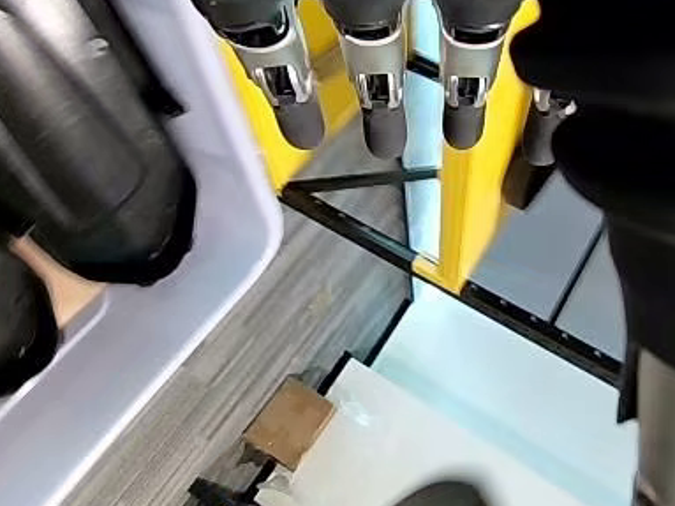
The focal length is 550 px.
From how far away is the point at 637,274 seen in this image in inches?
2.41

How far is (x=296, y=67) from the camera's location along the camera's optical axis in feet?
0.49

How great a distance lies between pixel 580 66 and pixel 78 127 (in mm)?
323

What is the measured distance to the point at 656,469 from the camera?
71 millimetres

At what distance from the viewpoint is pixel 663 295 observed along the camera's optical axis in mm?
58

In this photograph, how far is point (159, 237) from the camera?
413 millimetres

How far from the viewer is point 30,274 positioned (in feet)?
1.13

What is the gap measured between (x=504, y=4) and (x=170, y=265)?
38.2cm

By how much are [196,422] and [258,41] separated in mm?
1298

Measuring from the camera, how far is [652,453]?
0.07 m

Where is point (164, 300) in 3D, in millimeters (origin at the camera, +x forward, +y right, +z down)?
(445, -130, 37)

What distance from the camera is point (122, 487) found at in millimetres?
1178

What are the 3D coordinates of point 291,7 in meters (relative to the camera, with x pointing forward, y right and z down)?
(0.131, -0.010, -0.056)

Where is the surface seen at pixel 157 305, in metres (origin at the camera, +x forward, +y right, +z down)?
(0.443, -0.134, 0.041)

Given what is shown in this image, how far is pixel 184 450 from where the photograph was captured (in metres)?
1.32
